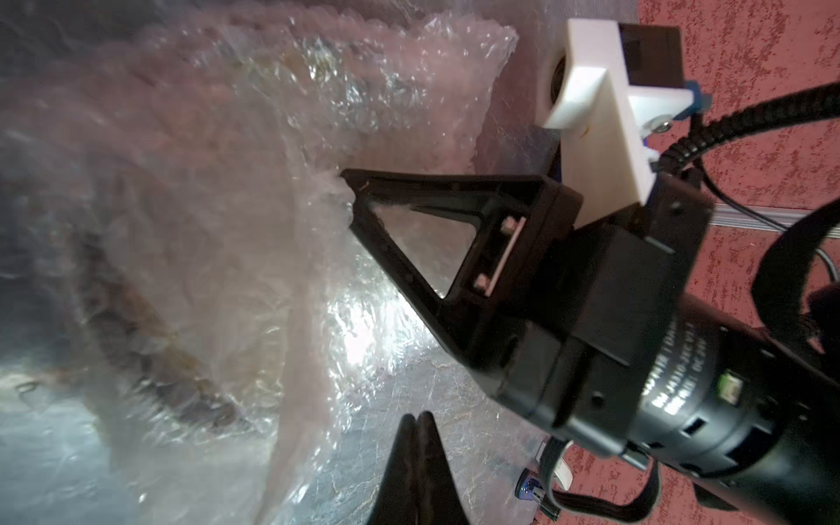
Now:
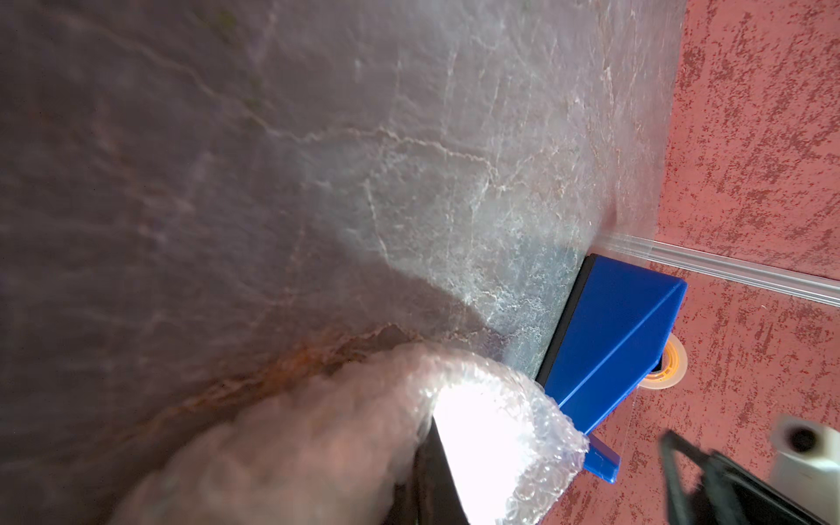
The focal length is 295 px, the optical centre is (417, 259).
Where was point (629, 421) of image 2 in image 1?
hidden
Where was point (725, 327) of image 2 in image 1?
[718, 267]
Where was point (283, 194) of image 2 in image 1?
out of view
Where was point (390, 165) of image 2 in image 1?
out of view
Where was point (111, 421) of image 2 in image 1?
out of view
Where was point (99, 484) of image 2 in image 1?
out of view
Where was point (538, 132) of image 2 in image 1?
out of view
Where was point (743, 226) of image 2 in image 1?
[721, 162]
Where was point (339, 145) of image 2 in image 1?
out of view
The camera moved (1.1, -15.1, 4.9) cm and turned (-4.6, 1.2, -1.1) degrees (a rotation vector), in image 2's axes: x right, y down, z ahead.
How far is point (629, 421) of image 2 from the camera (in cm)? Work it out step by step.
Same point in image 1: hidden, so can't triangulate
Depth by eye ≈ 61.6 cm
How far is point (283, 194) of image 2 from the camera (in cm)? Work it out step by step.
Same point in image 1: out of view, so can't triangulate
Depth by eye ≈ 5.8 cm
